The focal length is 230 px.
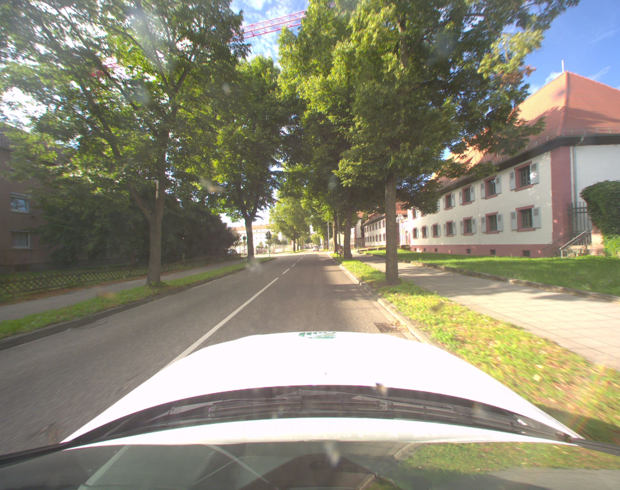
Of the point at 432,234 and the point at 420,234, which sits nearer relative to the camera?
the point at 432,234

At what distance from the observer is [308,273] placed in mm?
12417

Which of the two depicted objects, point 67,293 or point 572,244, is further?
point 572,244

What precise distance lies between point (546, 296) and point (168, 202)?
21589mm

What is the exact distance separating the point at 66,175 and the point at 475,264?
16188mm

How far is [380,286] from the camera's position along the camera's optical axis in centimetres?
694

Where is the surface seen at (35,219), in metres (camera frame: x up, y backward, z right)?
(1.86, -18.57, -22.34)

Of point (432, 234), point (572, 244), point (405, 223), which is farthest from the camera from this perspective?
point (405, 223)

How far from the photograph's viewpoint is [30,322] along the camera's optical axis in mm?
4742

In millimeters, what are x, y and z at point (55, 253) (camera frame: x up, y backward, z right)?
(-739, -17042, -19004)

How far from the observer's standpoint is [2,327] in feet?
14.3

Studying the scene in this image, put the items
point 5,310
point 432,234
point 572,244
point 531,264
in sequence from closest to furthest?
point 5,310
point 531,264
point 572,244
point 432,234

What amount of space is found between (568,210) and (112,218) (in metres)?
29.4

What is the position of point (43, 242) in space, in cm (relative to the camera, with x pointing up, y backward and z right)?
(8, -1549, -1811)

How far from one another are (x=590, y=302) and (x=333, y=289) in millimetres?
5889

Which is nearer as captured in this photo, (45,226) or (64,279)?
(64,279)

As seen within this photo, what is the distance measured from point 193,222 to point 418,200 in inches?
865

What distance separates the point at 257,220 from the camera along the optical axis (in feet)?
68.2

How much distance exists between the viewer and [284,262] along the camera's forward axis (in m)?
21.7

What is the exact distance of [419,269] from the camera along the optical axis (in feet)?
37.3

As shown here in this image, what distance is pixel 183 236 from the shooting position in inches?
854

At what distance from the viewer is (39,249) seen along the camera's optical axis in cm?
1880

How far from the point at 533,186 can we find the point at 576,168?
84.2 inches
